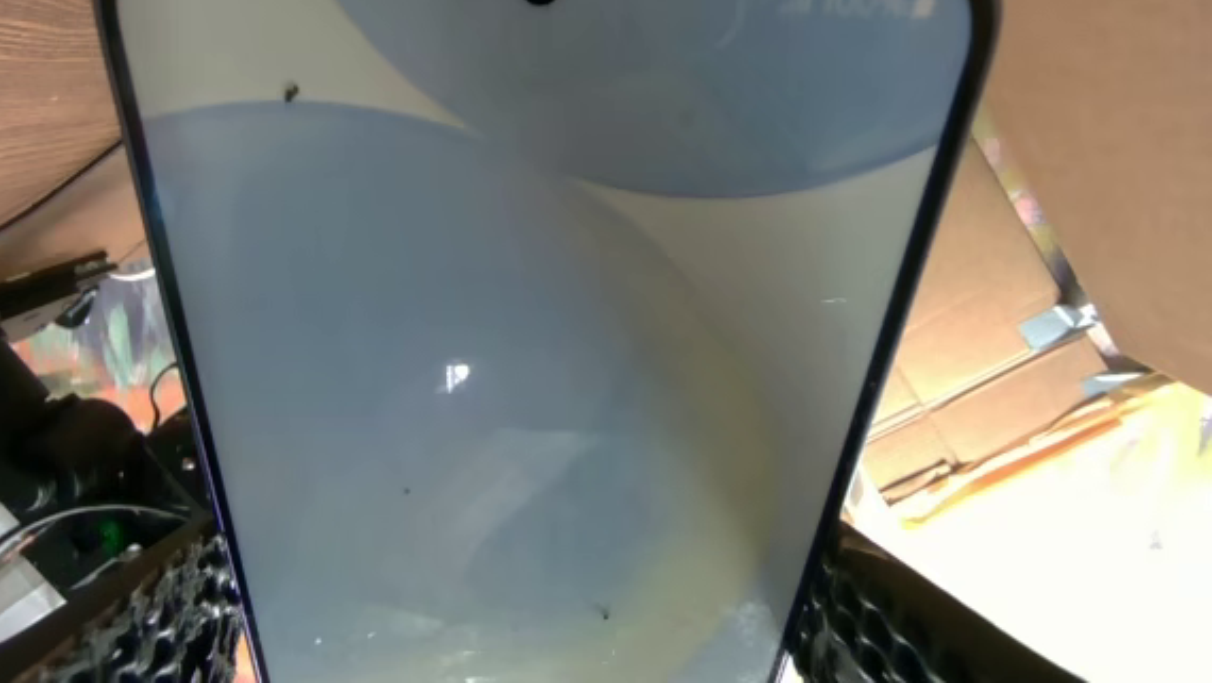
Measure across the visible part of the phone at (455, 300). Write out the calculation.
True size ≈ 7.5 cm
Endpoints: (166, 300), (909, 300)
Apparent size = 909 - 166 = 743 px
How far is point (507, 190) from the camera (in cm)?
6.5
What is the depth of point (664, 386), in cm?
7.4
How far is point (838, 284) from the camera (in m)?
0.07
